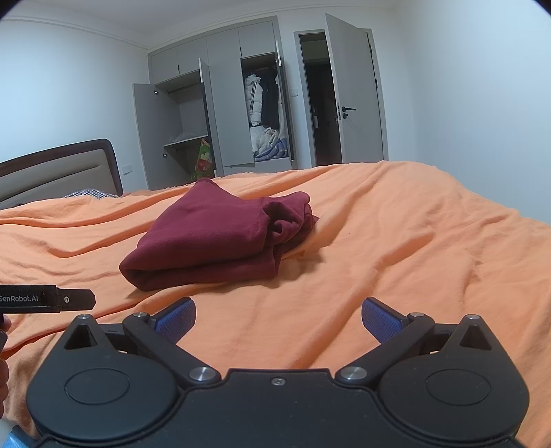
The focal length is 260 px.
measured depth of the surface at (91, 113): 178.1 cm
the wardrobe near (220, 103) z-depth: 268.7 cm
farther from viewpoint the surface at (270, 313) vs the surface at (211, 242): The surface at (211, 242)
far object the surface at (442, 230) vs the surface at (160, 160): The surface at (160, 160)
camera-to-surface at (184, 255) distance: 27.4 cm
